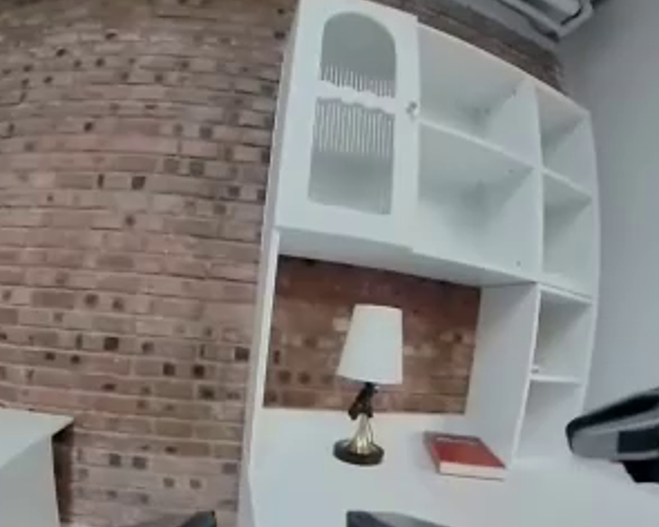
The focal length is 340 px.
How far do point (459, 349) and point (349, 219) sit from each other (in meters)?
0.699

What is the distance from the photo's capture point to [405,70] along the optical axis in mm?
818

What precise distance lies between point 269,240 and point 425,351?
67.5cm

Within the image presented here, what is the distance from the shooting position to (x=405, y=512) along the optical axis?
0.514 metres

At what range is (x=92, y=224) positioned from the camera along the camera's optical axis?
2.842 ft

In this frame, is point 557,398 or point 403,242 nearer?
point 403,242

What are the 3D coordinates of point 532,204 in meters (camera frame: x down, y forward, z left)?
(-0.186, 0.925, -0.573)

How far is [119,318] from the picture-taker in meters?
0.847

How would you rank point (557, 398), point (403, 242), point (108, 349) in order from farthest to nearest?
1. point (557, 398)
2. point (108, 349)
3. point (403, 242)

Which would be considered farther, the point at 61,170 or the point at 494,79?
the point at 494,79

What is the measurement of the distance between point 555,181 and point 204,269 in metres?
1.081

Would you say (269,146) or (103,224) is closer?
(103,224)

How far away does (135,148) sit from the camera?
3.066 feet

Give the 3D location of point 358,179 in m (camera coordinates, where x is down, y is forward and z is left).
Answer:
(-0.179, 0.736, -0.062)

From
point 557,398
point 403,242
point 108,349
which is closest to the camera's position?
point 403,242

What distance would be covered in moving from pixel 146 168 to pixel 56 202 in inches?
11.46

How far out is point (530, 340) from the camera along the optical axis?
0.855 meters

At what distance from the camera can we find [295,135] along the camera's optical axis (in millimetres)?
711

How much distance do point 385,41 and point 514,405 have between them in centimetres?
101.0

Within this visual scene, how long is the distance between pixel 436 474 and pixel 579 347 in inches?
25.74

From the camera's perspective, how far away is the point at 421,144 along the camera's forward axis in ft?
3.013

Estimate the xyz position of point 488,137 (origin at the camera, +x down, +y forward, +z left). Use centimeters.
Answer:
(-45.0, 115.2, -54.5)

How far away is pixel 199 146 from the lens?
98.8cm
